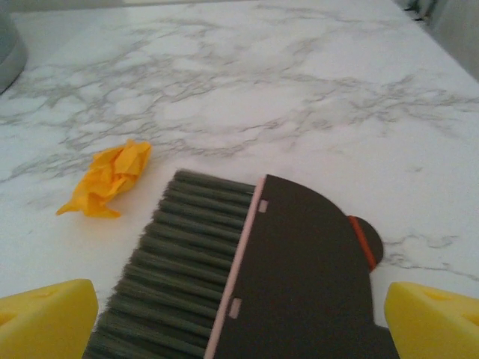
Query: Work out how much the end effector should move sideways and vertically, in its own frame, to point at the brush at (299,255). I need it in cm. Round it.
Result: Move the gripper 3 cm to the right and 2 cm down.
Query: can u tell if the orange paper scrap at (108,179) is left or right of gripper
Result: I'm going with left.
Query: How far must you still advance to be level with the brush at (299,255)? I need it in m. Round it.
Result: The brush at (299,255): 0.05 m.
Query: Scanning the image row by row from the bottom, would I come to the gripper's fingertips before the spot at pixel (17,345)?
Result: No.
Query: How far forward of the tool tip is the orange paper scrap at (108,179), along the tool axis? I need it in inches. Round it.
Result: 3 in forward.
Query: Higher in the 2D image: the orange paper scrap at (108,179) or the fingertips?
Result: In the 2D image, the orange paper scrap at (108,179) appears higher than the fingertips.
